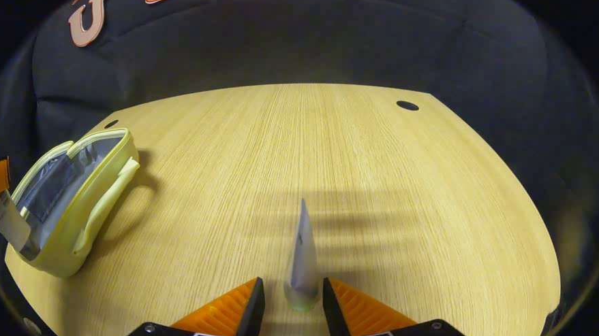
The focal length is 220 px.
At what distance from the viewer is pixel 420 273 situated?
160mm

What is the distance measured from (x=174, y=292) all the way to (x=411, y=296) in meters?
0.220

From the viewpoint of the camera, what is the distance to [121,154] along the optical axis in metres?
0.233

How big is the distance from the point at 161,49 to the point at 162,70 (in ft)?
0.259

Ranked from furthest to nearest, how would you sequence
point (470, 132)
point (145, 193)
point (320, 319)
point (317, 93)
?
point (317, 93) > point (470, 132) > point (145, 193) > point (320, 319)

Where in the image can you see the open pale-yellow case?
[76, 197]

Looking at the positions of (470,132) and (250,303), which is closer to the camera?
(250,303)

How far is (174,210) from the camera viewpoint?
0.234 metres

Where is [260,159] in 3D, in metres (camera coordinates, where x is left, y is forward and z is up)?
(0.054, 0.304, 0.014)

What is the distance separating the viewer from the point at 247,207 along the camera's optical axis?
9.25 inches

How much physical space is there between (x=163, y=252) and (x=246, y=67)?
530mm

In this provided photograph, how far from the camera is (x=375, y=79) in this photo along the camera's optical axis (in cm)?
52.8

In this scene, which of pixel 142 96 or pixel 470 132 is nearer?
pixel 470 132

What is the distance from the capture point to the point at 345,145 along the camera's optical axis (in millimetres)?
323

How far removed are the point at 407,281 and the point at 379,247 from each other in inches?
1.94

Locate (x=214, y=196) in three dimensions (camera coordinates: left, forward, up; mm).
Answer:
(103, 251, -38)

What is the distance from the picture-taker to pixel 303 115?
0.405 m

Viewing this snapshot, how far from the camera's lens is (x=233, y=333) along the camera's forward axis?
0.223 feet
